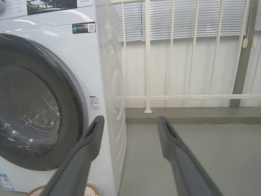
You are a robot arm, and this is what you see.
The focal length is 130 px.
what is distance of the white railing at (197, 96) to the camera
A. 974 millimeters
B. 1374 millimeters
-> B
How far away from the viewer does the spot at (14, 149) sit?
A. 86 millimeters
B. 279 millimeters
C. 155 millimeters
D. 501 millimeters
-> D
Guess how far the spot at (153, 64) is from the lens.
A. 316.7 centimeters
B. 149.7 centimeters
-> B
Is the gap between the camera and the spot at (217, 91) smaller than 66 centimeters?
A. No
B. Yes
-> A
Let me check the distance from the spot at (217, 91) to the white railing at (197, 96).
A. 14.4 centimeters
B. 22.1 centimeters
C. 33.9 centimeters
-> B
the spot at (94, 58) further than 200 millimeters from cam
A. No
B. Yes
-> B
